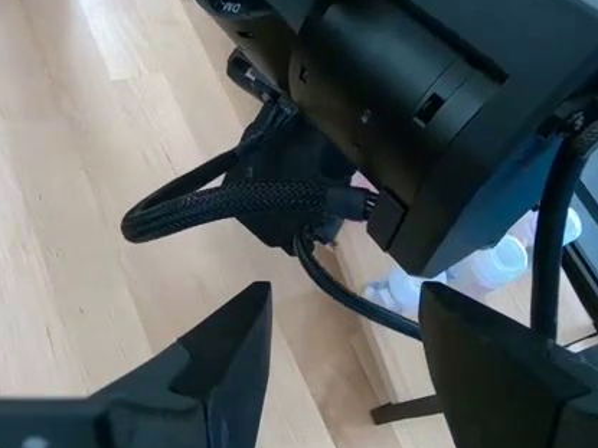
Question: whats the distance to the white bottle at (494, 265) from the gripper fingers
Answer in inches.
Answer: 9.3 in

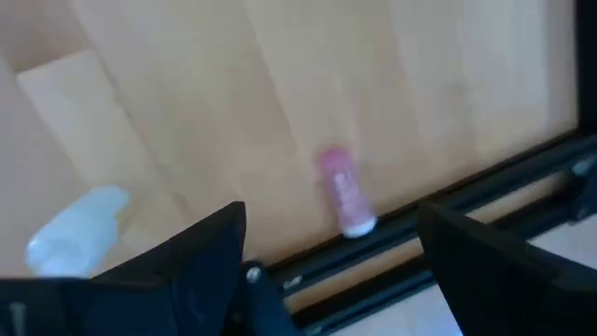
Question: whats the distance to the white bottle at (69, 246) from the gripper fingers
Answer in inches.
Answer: 5.3 in

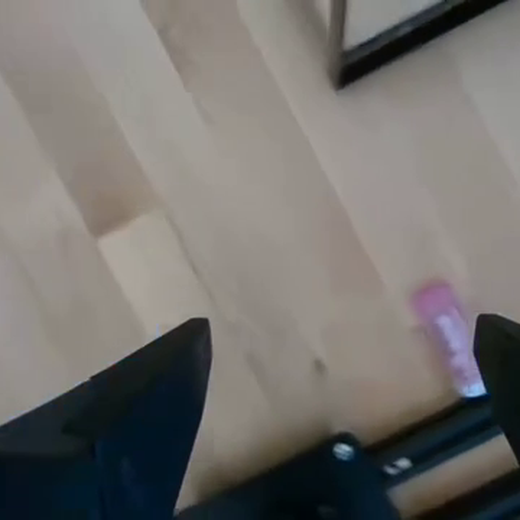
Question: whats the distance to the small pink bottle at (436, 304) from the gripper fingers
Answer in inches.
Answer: 7.2 in

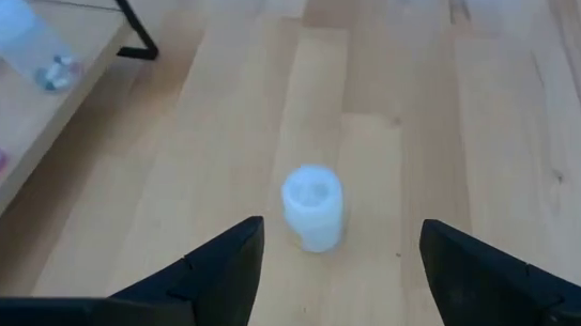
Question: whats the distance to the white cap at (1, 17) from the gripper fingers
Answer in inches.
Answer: 9.3 in

